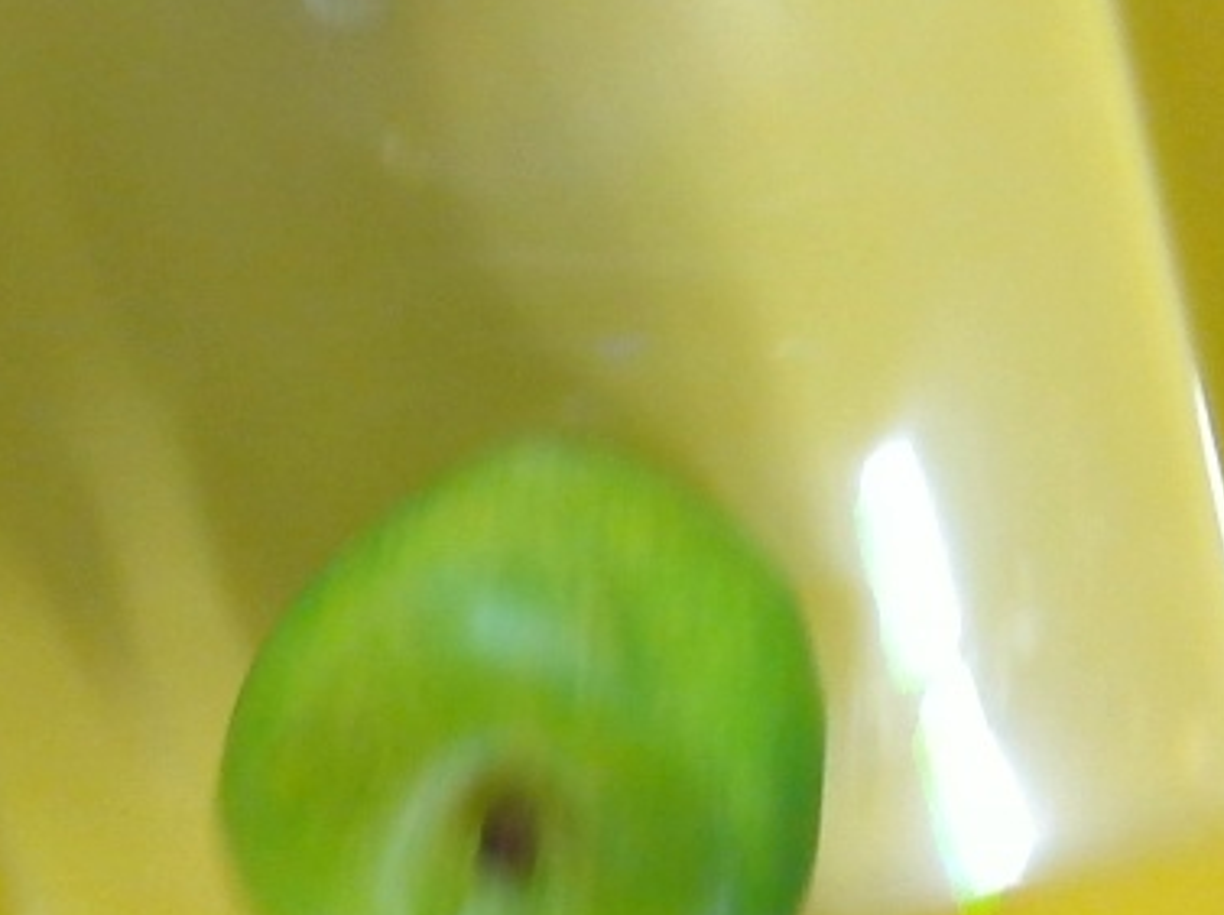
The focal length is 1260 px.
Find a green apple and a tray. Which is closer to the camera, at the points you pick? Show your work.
Green apple: pixel (521, 806), depth ≈ 13.8 cm
Tray: pixel (76, 173), depth ≈ 19.9 cm
Comparison: 13.8 < 19.9
Closer: green apple
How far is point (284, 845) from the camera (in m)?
0.142
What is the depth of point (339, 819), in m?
0.139
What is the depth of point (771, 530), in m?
0.200
